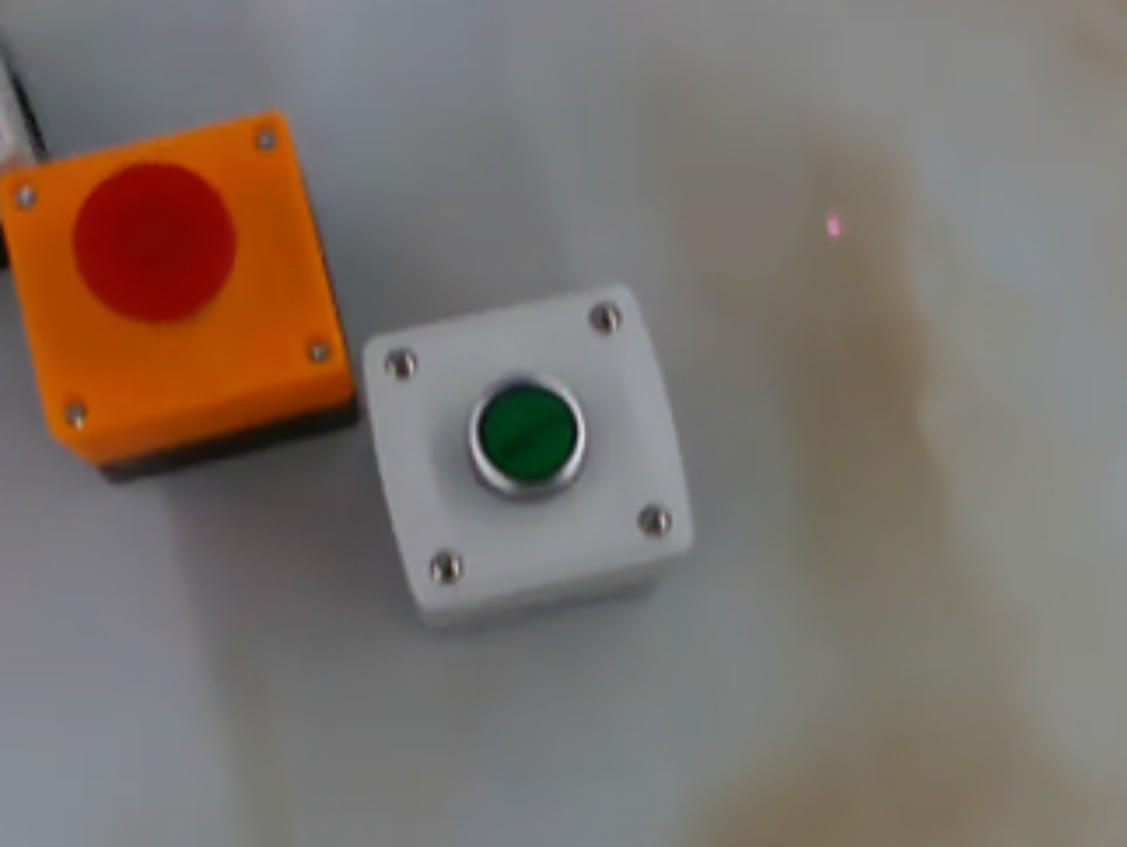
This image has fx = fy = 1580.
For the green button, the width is 2.5 cm.
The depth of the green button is 38.3 cm.
